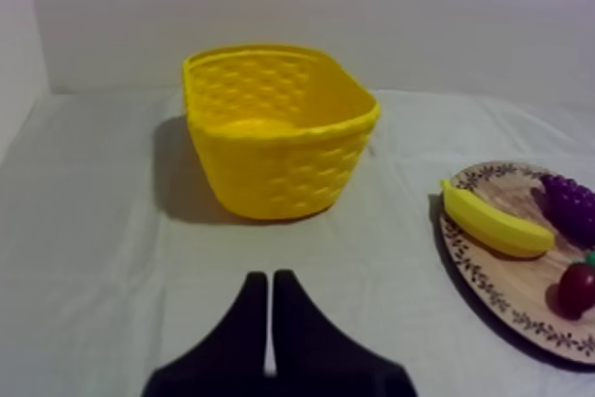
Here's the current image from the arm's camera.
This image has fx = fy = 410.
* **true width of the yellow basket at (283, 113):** 171 mm
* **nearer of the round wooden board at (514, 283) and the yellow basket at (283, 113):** The round wooden board
